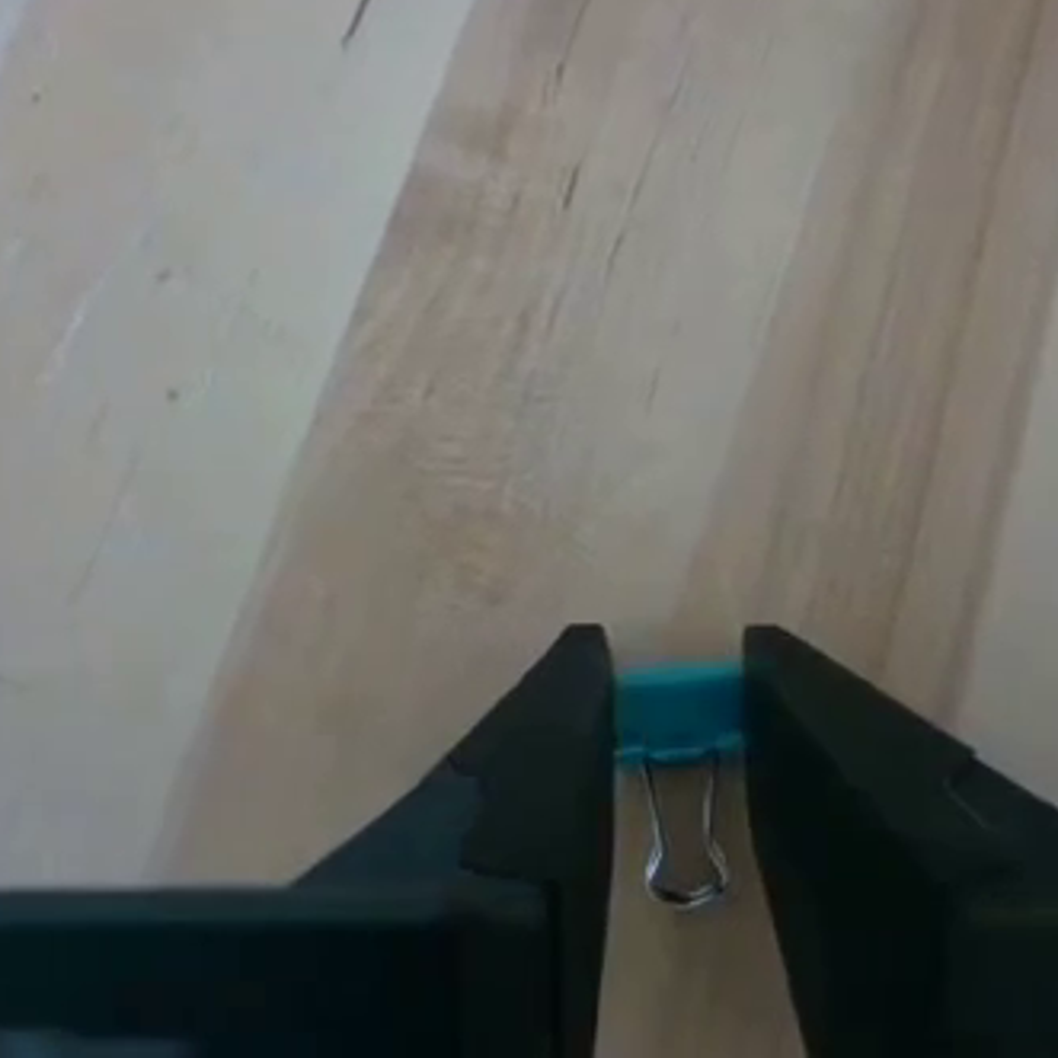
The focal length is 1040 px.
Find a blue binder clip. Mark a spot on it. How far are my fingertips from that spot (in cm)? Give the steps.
Where the fingertips would meet: pixel (677, 673), depth ≈ 11.0 cm
Blue binder clip: pixel (682, 695), depth ≈ 10.4 cm
Forward = object depth − fingertip depth = 10.4 − 11.0 = -0.6 cm
Right of the fingertips ≈ 0.0 cm
Down from the fingertips ≈ 0.1 cm
Total distance = √(forward² + right² + down²) = √((-0.6)² + 0.0² + 0.1²) = 0.6 cm
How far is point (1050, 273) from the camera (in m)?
0.117
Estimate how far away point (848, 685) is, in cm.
9.0
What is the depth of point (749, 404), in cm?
11.3
